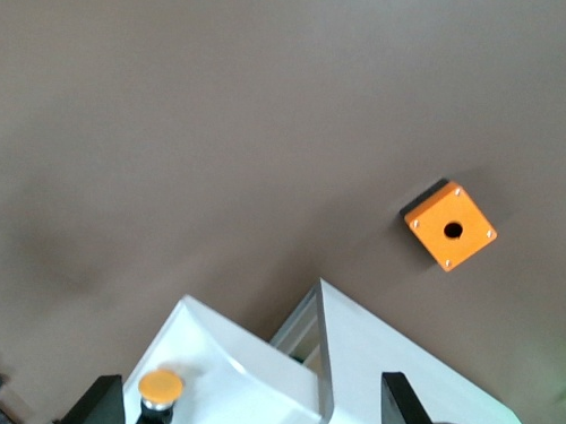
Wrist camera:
How far away does the drawer floor seen at (222, 400) sit from the point where this was shot, in meters?
Answer: ~0.381m
Say the depth of the spot at (249, 16). Answer in meters.
Answer: ~0.519m
What's the distance from my viewpoint to the spot at (255, 41), in meters?
Answer: ~0.526m
